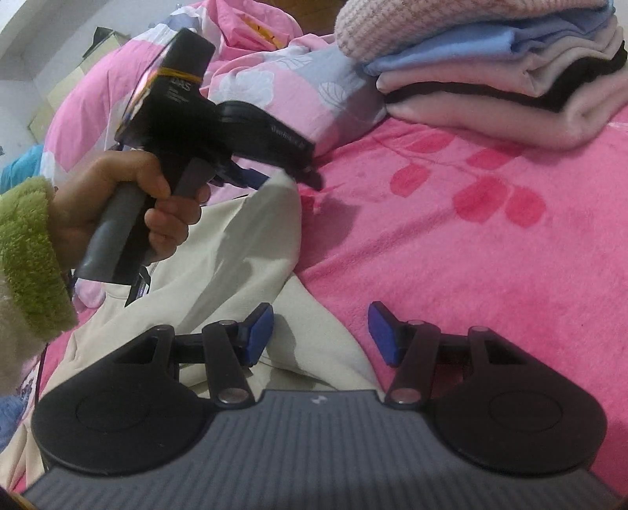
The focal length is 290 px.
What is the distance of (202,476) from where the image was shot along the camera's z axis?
0.034 metres

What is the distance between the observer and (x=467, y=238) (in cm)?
16.4

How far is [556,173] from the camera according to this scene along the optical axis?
153 mm

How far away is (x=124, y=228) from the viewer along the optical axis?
150 mm

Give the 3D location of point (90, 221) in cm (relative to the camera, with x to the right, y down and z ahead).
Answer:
(-14.6, -1.4, 14.6)

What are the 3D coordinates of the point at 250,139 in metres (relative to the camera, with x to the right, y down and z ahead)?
(-0.050, -0.075, 0.199)

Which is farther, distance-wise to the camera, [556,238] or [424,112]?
[424,112]

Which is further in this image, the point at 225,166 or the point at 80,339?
the point at 80,339

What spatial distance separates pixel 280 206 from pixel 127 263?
137mm

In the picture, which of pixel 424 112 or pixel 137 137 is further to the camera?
pixel 424 112

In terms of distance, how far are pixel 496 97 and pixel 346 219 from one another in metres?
0.170

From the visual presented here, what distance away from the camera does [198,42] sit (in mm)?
166

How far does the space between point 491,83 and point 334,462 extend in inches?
9.49

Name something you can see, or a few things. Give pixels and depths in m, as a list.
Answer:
- cream zip jacket (236, 267): 0.201 m
- pink bedsheet (471, 255): 0.152 m

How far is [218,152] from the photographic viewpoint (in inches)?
7.84

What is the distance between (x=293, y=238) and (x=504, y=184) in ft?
0.551

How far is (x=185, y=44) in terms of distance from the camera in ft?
0.512

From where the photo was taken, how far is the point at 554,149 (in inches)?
6.46
